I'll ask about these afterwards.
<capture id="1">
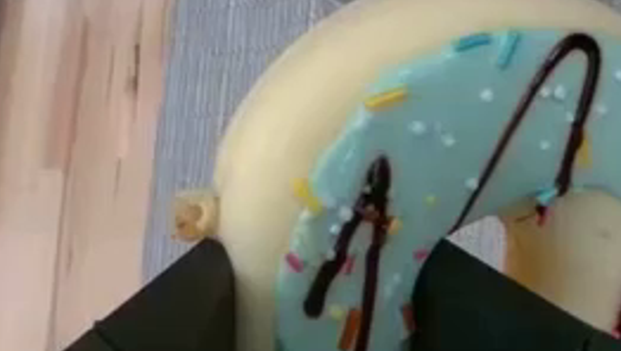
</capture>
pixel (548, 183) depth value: 95 millimetres.
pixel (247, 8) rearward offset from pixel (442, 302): 283 millimetres.
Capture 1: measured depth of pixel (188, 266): 93 millimetres.
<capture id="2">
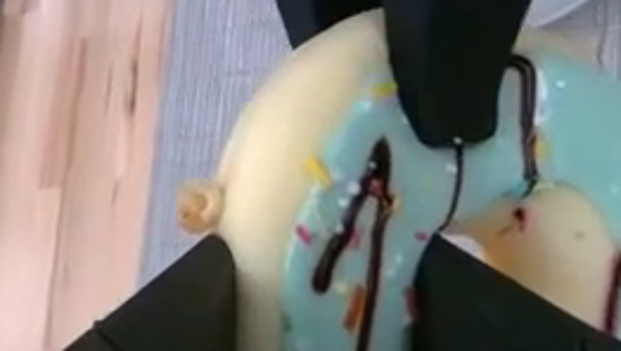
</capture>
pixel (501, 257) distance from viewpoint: 105 millimetres.
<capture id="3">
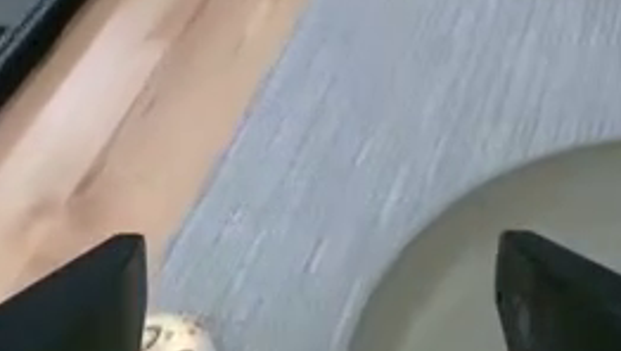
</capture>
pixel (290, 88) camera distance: 386 millimetres.
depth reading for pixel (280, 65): 402 millimetres.
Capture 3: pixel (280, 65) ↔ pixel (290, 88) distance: 22 millimetres.
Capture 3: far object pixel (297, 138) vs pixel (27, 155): Pixel (27, 155).
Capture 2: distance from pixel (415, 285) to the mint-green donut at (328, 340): 14 millimetres.
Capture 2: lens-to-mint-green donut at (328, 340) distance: 90 millimetres.
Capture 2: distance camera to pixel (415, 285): 98 millimetres.
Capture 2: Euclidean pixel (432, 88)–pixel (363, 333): 30 millimetres.
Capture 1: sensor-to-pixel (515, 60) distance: 90 millimetres.
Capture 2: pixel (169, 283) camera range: 87 millimetres.
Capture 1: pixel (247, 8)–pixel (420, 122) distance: 296 millimetres.
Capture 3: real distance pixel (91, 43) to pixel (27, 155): 93 millimetres.
